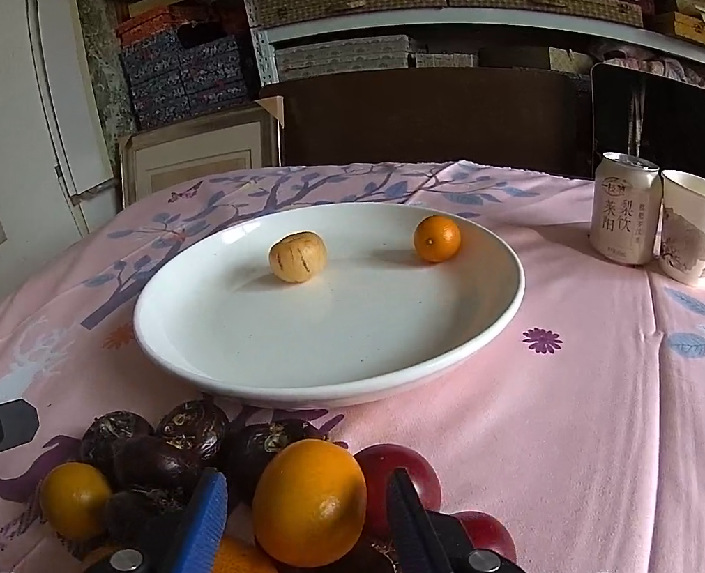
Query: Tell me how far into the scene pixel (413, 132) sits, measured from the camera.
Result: ~113.1 centimetres
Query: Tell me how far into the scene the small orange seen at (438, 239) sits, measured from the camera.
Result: ~31.7 centimetres
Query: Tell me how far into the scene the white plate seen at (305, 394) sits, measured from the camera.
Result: ~17.3 centimetres
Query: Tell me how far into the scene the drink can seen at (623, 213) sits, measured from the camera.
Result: ~31.0 centimetres
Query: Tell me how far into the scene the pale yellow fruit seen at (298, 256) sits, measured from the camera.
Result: ~30.5 centimetres
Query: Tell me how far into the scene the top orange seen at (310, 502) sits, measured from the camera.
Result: ~11.0 centimetres
